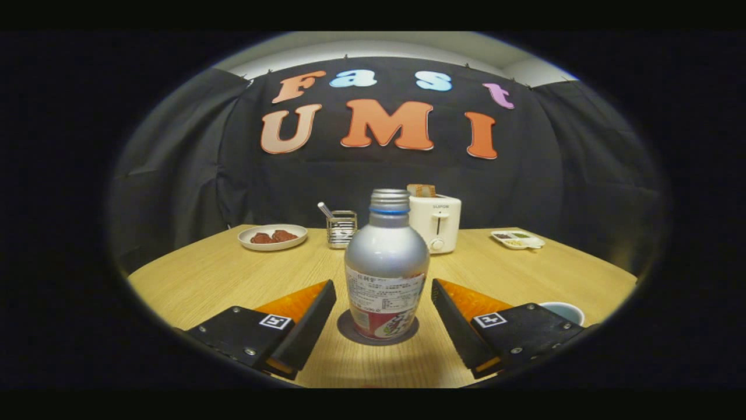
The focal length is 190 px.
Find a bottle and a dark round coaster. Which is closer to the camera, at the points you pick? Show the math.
Bottle: pixel (387, 255), depth ≈ 13.3 cm
Dark round coaster: pixel (345, 324), depth ≈ 19.1 cm
Compare the depths: 13.3 < 19.1
Closer: bottle
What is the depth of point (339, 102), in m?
0.653
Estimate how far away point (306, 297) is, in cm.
11.5
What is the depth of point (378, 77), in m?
0.611
